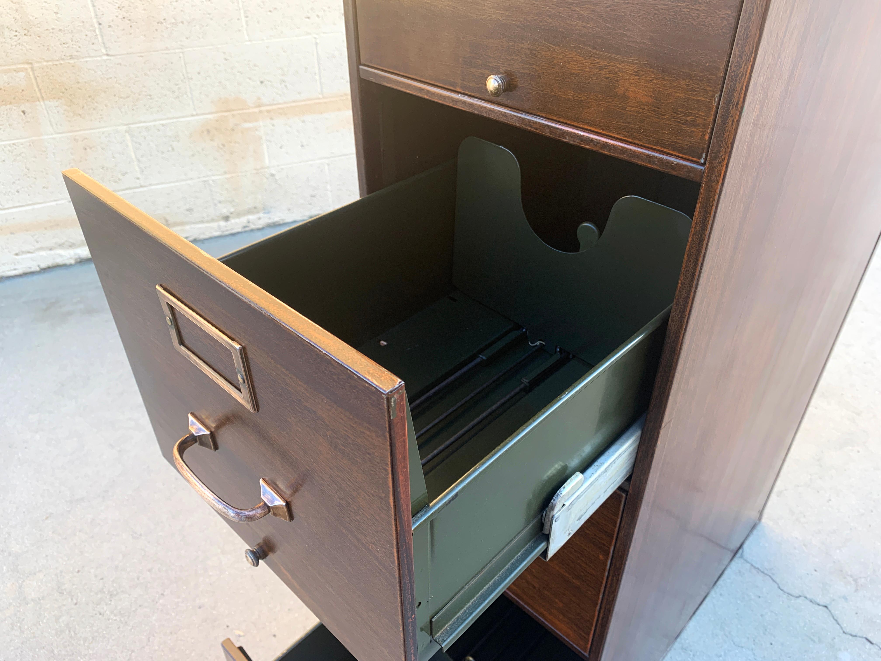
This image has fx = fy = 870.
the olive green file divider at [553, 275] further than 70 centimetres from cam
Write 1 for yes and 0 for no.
1
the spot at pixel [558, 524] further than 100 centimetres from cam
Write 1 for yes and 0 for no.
0
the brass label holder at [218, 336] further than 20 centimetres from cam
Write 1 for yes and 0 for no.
1
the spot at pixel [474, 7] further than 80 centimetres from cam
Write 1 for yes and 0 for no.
0
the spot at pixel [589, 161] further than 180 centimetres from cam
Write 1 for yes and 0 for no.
0
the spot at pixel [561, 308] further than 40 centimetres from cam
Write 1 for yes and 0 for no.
1
